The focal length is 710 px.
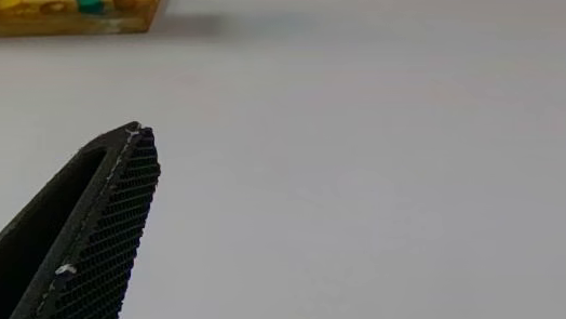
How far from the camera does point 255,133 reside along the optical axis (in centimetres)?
43.7

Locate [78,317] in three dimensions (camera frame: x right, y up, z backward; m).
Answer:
(-0.025, -0.019, -0.089)

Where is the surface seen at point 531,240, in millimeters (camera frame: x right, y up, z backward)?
(130, -42, -353)

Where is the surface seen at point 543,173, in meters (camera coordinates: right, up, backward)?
(0.152, -0.008, -0.394)

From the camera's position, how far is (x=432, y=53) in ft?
1.66

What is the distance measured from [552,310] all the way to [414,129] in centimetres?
15.5

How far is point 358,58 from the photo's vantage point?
1.653 feet

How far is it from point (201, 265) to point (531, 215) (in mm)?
176

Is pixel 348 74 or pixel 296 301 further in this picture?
pixel 348 74

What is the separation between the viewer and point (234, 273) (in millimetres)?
339

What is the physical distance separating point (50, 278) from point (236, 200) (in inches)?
11.86

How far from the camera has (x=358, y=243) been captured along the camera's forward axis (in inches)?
13.95

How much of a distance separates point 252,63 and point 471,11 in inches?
7.28

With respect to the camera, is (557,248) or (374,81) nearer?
(557,248)

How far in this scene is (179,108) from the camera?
0.46 m

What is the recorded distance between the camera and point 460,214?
37.0 cm

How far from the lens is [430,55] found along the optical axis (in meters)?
0.50

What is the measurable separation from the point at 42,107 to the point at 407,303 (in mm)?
276

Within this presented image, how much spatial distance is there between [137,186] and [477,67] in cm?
41.2

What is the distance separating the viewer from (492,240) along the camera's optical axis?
1.162 feet
